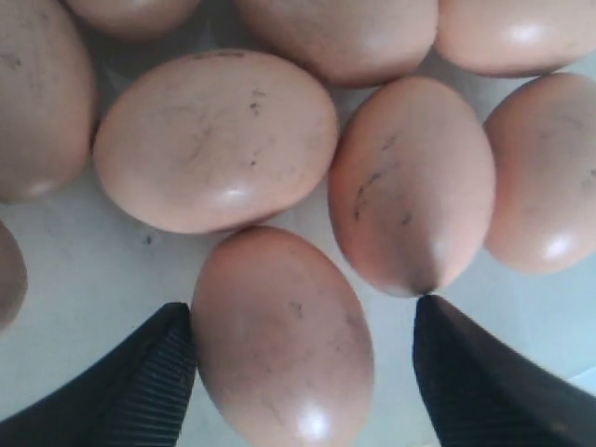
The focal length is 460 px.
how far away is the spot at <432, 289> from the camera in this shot 4.3 in.
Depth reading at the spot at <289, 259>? 4.1 in.
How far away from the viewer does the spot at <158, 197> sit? 3.7 in.
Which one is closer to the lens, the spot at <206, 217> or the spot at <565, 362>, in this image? The spot at <206, 217>.
